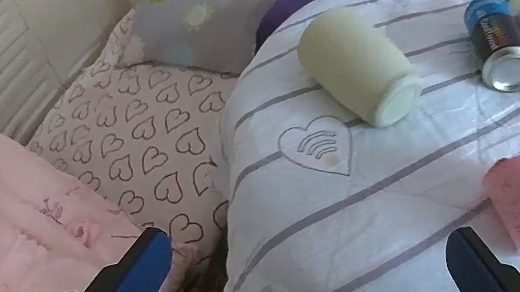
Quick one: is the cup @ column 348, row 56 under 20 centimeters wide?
Yes

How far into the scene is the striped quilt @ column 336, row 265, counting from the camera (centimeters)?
22.2 centimeters

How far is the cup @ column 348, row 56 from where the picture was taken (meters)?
0.273 meters

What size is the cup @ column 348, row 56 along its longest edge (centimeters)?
12.0 centimeters

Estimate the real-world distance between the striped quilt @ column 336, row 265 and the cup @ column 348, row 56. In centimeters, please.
16.7 centimeters

